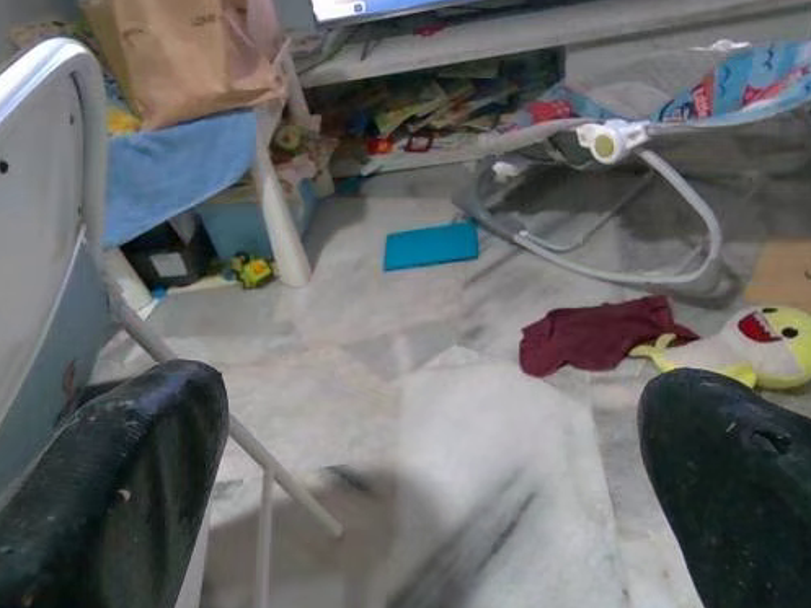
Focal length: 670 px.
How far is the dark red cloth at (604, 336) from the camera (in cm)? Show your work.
Physical span ≈ 26.2 cm
Endpoints: (521, 347), (680, 326)
Span in the image = √((680 − 521)² + (347 − 326)²) = 160 px
Depth = focal length × physical span / span in the image = 670 × 26.2 / 160 = 109.7 cm
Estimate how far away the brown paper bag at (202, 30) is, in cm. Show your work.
Physical span ≈ 22.8 cm
Endpoints: (123, 51), (248, 19)
Span in the image = √((248 − 123)² + (51 − 19)²) = 129 px
Depth = focal length × physical span / span in the image = 670 × 22.8 / 129 = 118.4 cm
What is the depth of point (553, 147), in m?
1.240
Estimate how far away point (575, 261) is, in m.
1.304
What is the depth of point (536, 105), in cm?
142.7
